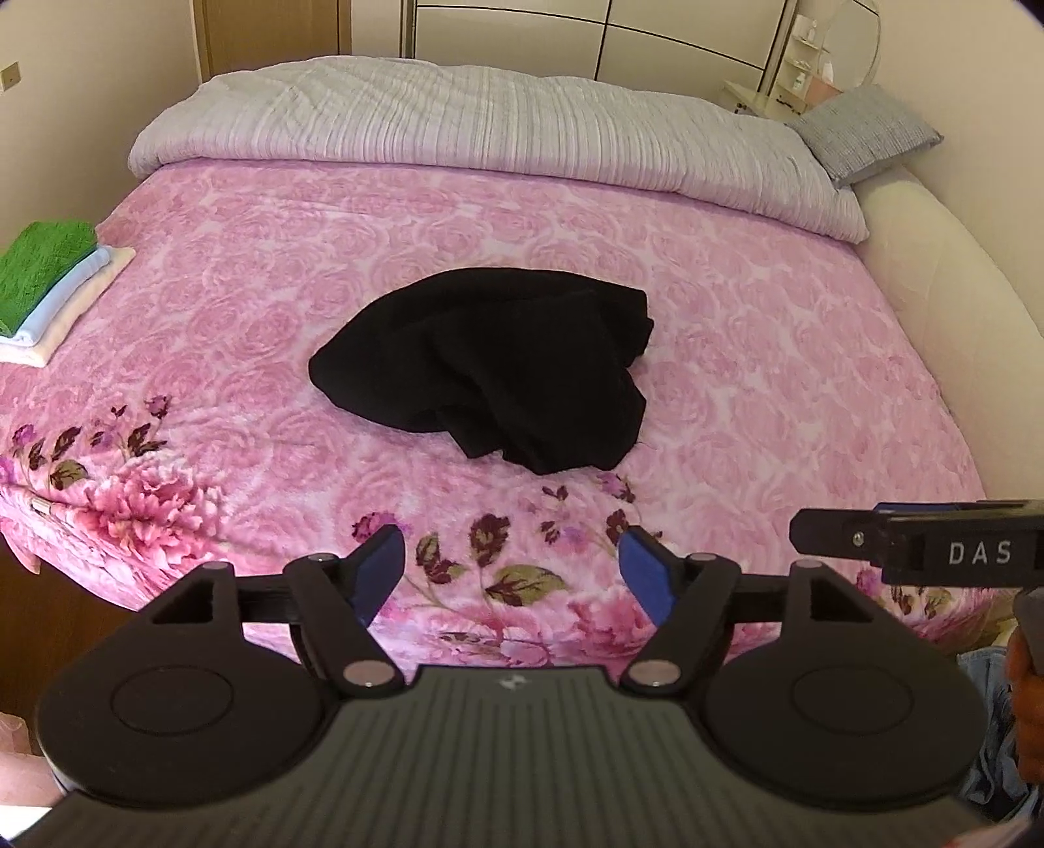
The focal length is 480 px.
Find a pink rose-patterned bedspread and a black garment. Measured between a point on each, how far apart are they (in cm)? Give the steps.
Pink rose-patterned bedspread: at (175, 437), depth ≈ 51.4 cm
Black garment: at (516, 360), depth ≈ 56.9 cm
Offset across the image ≈ 45.2 cm
Depth offset = 56.9 − 51.4 = 5.5 cm
Total distance = √(offset across the image² + depth offset²) = √(45.2² + 5.5²) = 45.5 cm
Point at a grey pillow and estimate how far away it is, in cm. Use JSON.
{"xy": [857, 134], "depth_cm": 89.5}
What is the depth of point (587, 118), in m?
1.003
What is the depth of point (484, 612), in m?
0.456
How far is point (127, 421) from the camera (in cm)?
51.2
